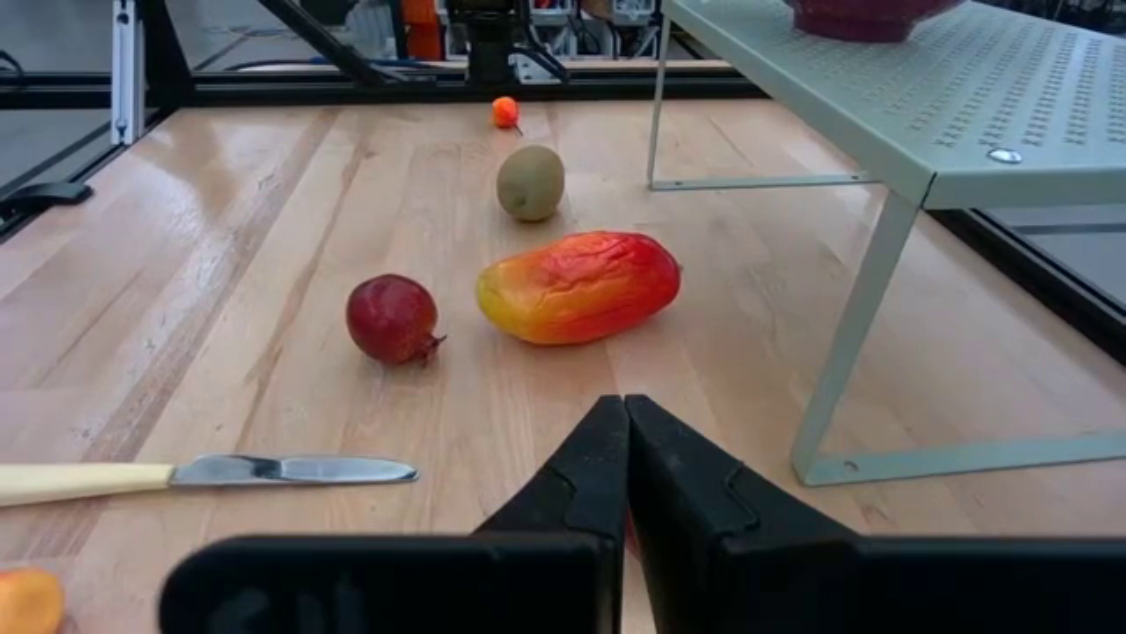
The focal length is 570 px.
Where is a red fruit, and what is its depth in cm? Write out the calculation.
Pixel: (393, 310)
Opposite edges: (347, 319), (435, 319)
Size in the image = 435 − 347 = 88 px
True size ≈ 4.6 cm
Distance = focal length × true size / size in the image = 570 × 4.6 / 88 = 29.8 cm
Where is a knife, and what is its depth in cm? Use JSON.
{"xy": [32, 483], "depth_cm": 24.5}
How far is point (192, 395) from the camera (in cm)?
30.1
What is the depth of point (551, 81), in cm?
69.9
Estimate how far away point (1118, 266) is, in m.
0.38
